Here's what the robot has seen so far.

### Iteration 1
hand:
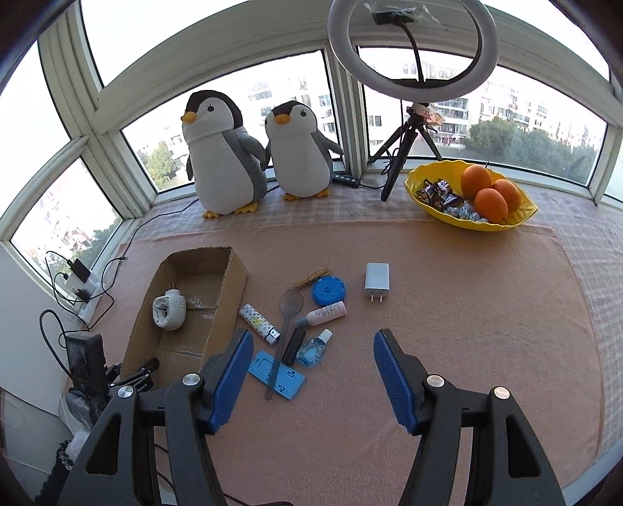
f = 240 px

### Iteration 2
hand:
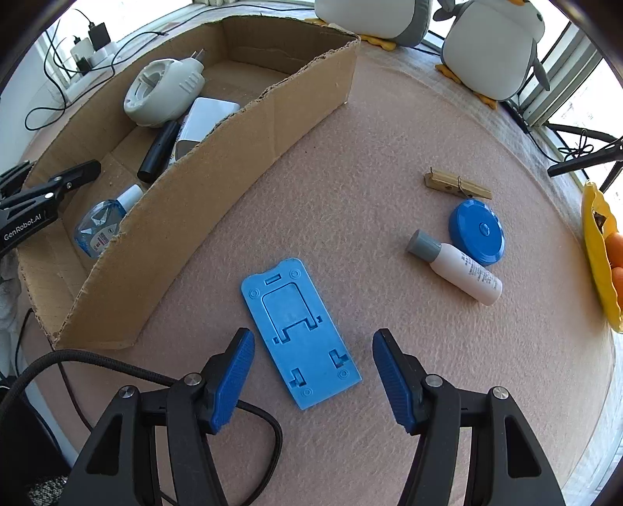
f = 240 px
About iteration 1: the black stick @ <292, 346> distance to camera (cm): 30.8
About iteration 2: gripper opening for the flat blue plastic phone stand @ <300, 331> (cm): 3.7
